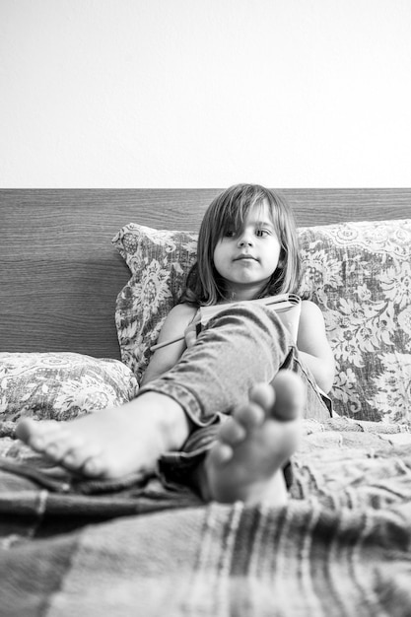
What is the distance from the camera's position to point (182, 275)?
4.75 feet

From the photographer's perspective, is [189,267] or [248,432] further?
[189,267]

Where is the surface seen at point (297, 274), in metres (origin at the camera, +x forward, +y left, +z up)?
(1.39, -0.21, 0.08)

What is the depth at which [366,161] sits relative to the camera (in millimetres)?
1783

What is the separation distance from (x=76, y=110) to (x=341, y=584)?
1679 mm

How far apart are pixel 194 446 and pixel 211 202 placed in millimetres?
1024

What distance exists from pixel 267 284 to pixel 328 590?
3.49 ft

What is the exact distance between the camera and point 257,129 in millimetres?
1793

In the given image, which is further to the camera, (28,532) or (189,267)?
(189,267)

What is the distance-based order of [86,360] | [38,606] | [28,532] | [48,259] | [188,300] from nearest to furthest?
[38,606]
[28,532]
[86,360]
[188,300]
[48,259]

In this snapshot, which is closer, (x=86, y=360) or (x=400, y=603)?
(x=400, y=603)

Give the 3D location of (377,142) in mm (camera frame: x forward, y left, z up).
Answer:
(1789, -504, 486)

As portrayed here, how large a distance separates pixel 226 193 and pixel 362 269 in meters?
0.37

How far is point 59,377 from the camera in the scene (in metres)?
1.06

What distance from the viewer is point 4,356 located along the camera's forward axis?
1.16 meters

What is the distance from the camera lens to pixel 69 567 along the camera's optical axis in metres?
0.39

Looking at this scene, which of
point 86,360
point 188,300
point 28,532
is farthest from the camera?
point 188,300

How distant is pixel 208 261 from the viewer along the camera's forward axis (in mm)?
1390

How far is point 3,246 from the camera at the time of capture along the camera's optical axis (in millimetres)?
1675

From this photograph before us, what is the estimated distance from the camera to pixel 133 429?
612mm

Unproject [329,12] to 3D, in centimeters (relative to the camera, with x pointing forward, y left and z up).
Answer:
(180, -36, 87)

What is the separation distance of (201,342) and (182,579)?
40 centimetres

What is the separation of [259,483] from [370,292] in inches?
34.6
